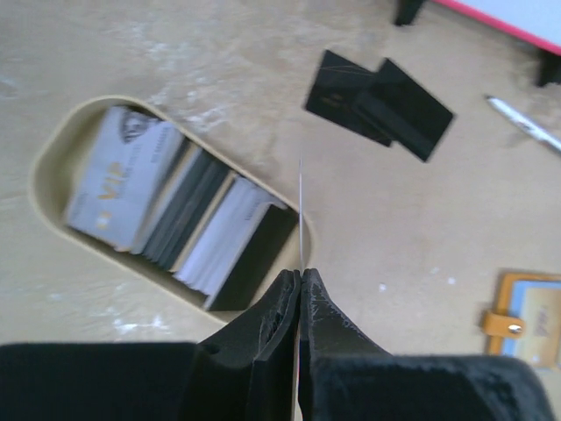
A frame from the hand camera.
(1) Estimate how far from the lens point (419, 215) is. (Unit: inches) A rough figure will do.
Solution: around 13 inches
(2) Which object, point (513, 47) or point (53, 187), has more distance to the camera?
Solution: point (513, 47)
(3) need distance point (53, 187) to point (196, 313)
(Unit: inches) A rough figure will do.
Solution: around 5 inches
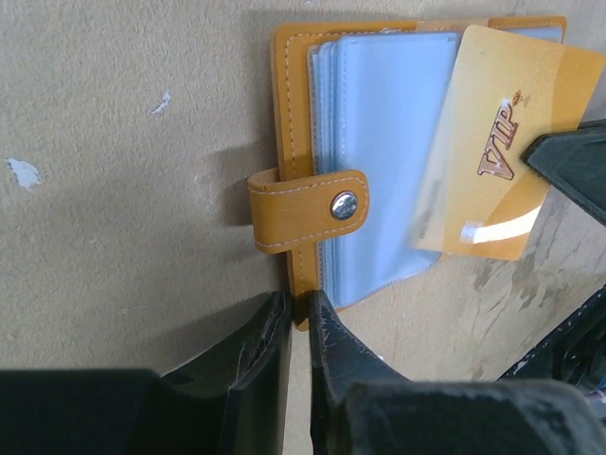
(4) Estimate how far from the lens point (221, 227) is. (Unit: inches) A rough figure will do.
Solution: around 5 inches
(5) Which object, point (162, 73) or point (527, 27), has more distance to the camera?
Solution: point (527, 27)
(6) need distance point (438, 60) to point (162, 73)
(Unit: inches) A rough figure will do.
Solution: around 3 inches
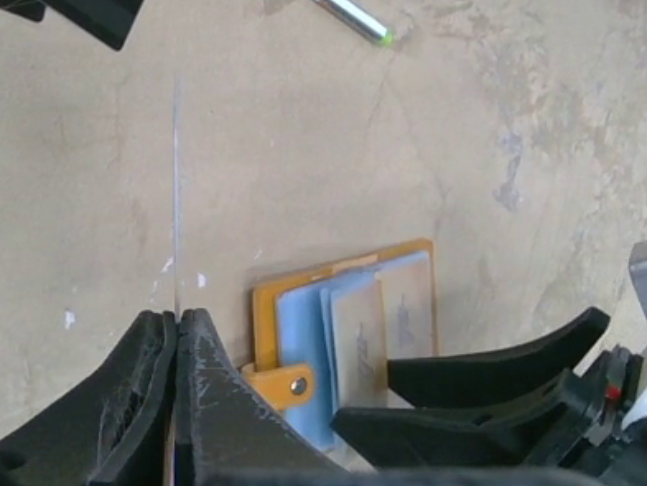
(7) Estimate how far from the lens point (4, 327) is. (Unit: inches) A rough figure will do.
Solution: around 11 inches
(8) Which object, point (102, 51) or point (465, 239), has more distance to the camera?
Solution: point (465, 239)
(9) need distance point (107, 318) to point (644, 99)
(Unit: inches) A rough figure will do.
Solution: around 22 inches
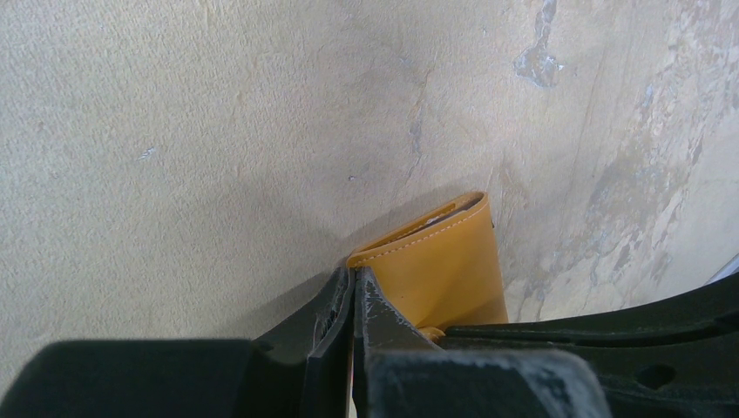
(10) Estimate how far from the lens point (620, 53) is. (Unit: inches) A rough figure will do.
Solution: around 9 inches
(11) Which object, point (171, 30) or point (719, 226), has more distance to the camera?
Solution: point (719, 226)
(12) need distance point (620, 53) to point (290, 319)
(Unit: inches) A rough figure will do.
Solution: around 10 inches
